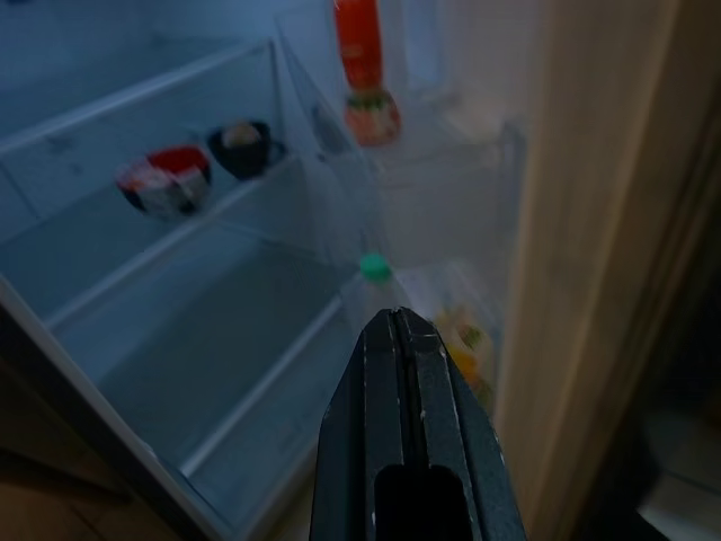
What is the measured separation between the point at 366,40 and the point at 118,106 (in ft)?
1.13

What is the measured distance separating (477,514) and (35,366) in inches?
18.27

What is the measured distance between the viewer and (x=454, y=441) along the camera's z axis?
0.225 feet

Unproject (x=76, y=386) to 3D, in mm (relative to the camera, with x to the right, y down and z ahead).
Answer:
(-280, 114, 442)

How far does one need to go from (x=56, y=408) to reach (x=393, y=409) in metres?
0.48

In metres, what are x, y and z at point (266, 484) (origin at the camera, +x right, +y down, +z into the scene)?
(-0.156, 0.356, 0.750)

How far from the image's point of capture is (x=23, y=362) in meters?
0.40

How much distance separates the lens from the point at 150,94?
1.720ft

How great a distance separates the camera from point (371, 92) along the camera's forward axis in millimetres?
308

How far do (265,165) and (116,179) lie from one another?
206 mm

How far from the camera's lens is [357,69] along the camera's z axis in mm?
301

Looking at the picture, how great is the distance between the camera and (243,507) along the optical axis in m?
0.72

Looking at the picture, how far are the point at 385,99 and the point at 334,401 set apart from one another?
0.27 metres

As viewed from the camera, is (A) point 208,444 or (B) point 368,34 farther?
(A) point 208,444

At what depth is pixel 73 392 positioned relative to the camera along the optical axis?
0.44m

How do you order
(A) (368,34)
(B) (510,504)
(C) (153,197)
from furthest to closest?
(C) (153,197)
(A) (368,34)
(B) (510,504)

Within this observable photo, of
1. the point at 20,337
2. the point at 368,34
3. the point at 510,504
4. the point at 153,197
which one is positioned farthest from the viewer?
the point at 153,197

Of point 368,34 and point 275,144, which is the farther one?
point 275,144

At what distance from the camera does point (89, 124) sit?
0.49 metres

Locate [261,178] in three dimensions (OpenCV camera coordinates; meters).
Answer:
(-0.152, -0.143, 0.703)

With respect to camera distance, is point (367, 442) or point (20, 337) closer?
point (367, 442)

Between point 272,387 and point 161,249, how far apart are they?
26.1 centimetres

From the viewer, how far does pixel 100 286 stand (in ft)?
1.74
